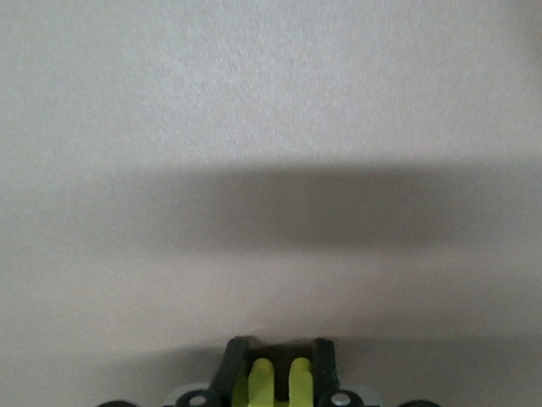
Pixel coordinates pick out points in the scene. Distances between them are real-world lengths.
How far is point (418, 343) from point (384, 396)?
24mm

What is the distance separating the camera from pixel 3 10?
0.15 metres

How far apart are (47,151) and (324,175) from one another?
0.10 meters

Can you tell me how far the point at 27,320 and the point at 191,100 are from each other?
0.10 meters

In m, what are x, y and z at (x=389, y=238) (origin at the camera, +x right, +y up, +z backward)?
(0.041, -0.012, -0.150)

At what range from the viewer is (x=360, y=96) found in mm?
144

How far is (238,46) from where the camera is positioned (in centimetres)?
14.6

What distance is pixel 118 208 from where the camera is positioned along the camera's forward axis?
0.16 metres

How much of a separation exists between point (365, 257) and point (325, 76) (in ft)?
0.21

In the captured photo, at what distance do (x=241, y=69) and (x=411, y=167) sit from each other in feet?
0.22

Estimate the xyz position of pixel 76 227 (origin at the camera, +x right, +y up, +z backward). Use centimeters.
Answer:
(-6.8, -0.9, -16.0)

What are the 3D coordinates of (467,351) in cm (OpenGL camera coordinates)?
(7.1, -5.4, -15.4)

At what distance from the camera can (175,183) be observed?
15.4cm

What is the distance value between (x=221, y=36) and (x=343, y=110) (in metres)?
0.05

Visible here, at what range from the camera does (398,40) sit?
0.461ft

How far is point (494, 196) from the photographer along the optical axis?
145 mm

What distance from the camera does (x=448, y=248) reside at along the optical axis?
0.15 meters

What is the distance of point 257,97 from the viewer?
0.15 m
